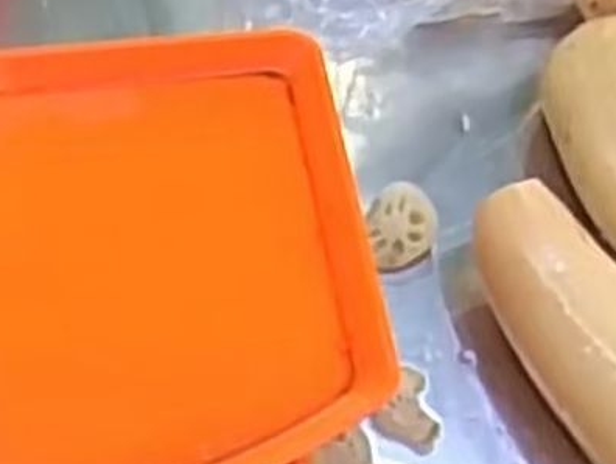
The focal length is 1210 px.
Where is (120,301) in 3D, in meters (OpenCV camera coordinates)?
(-0.078, 0.029, 0.499)

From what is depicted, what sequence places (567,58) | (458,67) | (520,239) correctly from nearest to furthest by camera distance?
(520,239) < (567,58) < (458,67)

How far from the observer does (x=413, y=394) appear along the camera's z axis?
2.028 ft

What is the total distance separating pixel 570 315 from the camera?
57.7cm

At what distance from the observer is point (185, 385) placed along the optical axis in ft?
1.559

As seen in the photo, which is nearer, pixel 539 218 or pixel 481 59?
pixel 539 218

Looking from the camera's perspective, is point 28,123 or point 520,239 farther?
point 520,239

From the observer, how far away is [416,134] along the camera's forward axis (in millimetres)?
717

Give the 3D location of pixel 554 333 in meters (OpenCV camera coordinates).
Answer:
(0.114, 0.048, 0.582)

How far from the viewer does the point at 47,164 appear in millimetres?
529

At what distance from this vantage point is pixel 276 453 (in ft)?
1.509

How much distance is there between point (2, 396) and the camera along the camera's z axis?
46.2 cm

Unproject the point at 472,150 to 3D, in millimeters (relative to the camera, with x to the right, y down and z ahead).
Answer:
(92, -46, 709)

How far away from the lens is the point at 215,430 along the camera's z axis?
461mm

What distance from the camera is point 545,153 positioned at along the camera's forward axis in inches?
27.77

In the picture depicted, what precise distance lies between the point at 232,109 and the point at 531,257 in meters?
0.161

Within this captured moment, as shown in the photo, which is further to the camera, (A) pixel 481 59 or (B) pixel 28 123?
(A) pixel 481 59

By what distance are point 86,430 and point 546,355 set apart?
0.237 m

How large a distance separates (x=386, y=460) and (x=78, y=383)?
0.185 meters

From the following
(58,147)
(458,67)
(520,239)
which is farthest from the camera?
(458,67)

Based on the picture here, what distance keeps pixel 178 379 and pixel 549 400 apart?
0.206 m

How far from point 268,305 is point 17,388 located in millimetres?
108
